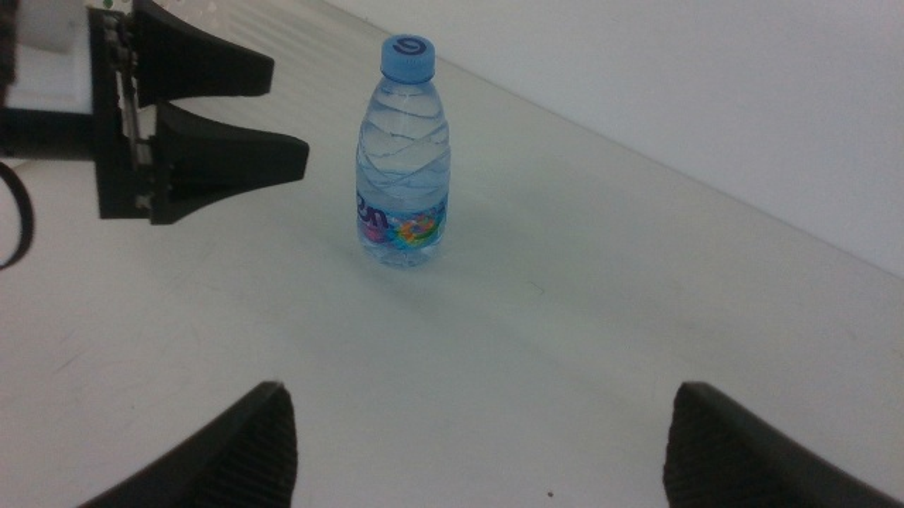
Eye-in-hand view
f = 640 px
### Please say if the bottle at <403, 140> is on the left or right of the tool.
Left.

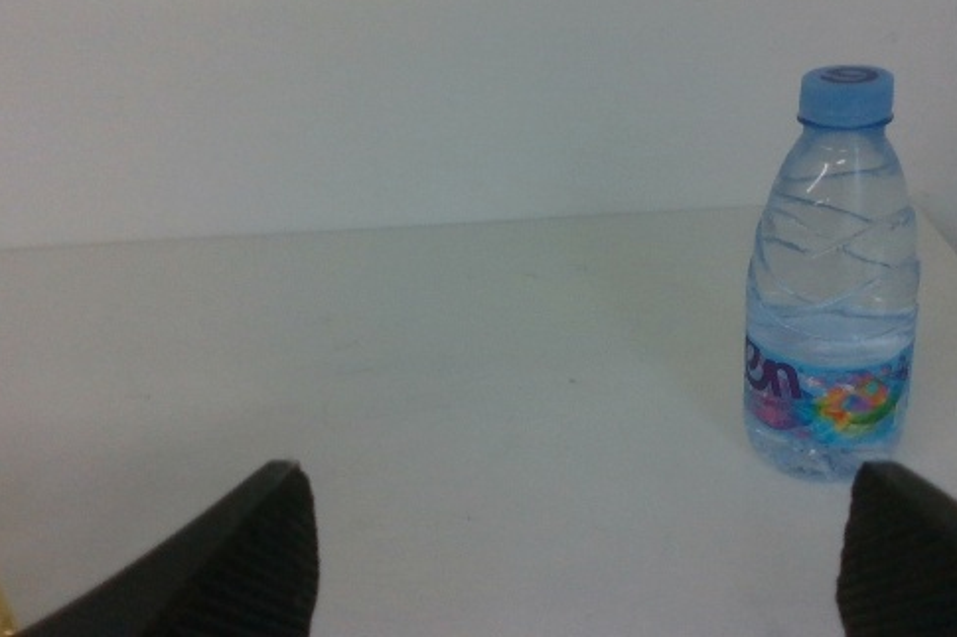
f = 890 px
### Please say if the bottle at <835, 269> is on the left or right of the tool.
Right.

